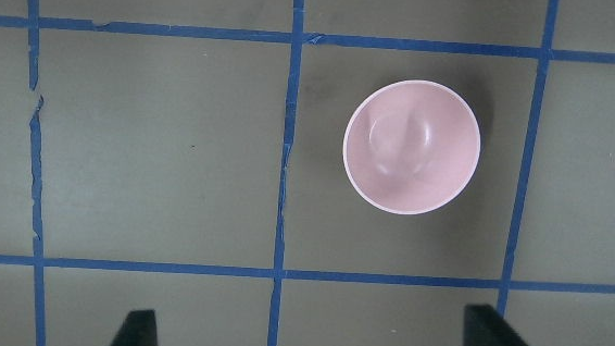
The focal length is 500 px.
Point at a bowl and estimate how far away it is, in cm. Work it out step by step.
Pixel: (411, 149)
Endpoints: (411, 81), (411, 213)
Apparent size = 213 − 81 = 132 px
Real size ≈ 11.7 cm
Distance from the camera = focal length × real size ÷ apparent size = 500 × 11.7 ÷ 132 = 44.3 cm
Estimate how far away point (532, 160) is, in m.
0.50
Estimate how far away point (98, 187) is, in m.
0.49
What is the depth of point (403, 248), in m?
0.52
